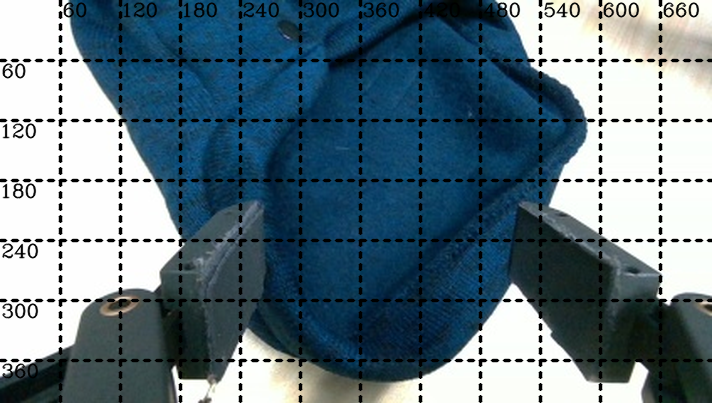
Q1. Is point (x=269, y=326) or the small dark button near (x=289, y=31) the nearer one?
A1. Point (x=269, y=326)

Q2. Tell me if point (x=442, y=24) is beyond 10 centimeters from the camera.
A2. Yes

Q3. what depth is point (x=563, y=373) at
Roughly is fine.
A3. 14 centimeters

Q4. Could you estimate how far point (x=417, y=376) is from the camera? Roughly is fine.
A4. 11 centimeters

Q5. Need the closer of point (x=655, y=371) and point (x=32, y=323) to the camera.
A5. Point (x=655, y=371)

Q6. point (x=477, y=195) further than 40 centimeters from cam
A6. No

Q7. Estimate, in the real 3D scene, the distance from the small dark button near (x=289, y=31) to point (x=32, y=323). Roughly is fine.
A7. 17 centimeters

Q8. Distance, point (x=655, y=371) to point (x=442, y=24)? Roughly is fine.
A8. 20 centimeters

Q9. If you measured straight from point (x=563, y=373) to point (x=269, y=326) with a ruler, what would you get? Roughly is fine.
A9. 11 centimeters

